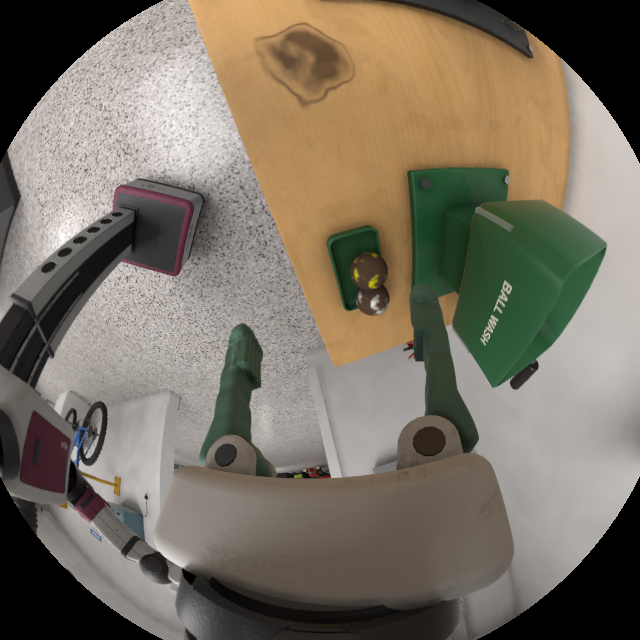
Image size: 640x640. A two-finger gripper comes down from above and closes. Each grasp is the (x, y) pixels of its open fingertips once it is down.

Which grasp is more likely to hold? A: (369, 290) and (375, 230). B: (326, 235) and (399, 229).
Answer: A

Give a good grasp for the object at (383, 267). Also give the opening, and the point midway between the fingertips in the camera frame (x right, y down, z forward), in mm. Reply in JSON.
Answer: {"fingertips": [[341, 279], [385, 248]], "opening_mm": 63, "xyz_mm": [50, -64, 235]}

